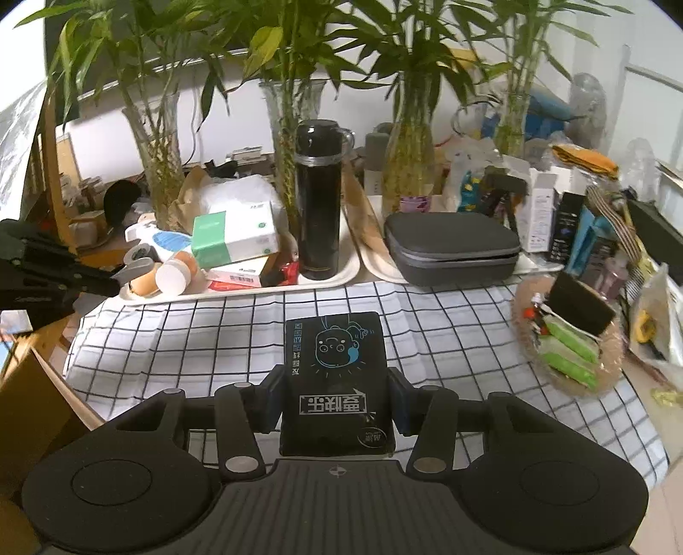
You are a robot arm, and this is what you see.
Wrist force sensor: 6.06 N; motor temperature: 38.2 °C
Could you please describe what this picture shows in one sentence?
A black robot gripper holds a black box with a cartoon drawing on it above a table with a white and black checked cloth, with trays of assorted items and leafy plants in glass vases behind it.
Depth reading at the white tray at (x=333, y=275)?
The depth is 20.3 inches.
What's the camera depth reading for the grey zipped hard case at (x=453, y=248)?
17.3 inches from the camera.
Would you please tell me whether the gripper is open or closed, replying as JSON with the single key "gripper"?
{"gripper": "closed"}
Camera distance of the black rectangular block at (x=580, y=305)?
Maybe 15.8 inches.
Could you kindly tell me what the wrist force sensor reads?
The wrist force sensor reads 6.06 N.
